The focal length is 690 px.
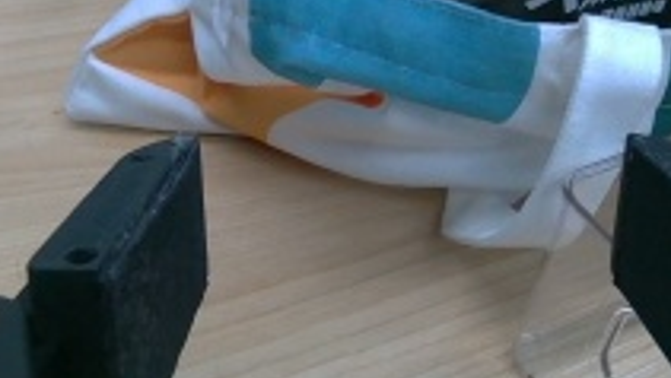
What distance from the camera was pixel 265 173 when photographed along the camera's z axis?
0.997 ft

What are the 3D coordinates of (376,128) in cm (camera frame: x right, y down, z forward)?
(1.5, -2.2, 24.9)

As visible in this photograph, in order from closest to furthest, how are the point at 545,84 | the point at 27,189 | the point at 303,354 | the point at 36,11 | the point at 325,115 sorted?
the point at 545,84 < the point at 303,354 < the point at 325,115 < the point at 27,189 < the point at 36,11

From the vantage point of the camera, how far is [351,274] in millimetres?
264

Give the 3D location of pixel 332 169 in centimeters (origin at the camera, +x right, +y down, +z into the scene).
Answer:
(-0.1, -0.8, 27.9)

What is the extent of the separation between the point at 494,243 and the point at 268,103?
0.103 m

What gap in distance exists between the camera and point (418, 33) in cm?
20.7

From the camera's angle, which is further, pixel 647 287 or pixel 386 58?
pixel 386 58

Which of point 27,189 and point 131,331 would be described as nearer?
point 131,331

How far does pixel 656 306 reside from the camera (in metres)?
0.093

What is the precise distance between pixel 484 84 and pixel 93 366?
0.535ft

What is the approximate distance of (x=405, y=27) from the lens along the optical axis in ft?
0.678

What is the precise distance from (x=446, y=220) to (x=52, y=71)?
21.8cm

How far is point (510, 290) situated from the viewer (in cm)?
26.3

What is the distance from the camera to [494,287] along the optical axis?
0.263 m

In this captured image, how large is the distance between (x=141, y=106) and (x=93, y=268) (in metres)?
0.249

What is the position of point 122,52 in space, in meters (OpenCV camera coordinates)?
(-0.095, -0.062, 0.306)

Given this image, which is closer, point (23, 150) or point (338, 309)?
point (338, 309)

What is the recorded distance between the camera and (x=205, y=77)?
30.5cm

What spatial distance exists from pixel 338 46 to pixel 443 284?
0.335 feet

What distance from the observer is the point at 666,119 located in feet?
0.749

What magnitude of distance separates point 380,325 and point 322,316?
0.021 m

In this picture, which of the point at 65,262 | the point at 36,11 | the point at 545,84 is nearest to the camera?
the point at 65,262
